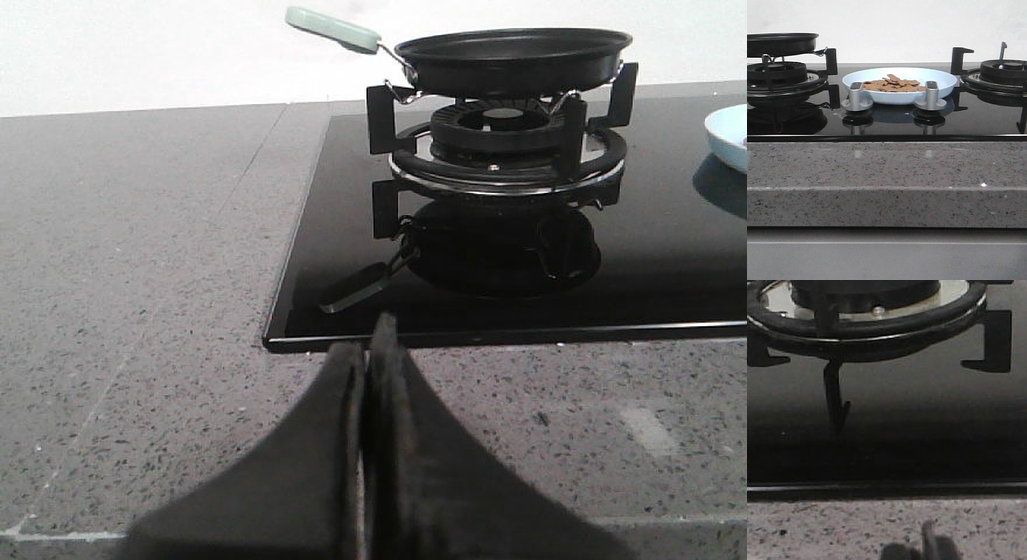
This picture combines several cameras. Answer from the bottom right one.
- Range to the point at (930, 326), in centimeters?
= 36.9
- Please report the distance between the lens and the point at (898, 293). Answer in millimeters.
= 387
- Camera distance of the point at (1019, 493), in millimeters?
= 224
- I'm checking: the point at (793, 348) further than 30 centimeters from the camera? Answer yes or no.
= Yes.
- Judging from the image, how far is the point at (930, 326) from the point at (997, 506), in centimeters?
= 17.4
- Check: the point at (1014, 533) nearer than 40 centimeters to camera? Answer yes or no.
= Yes.
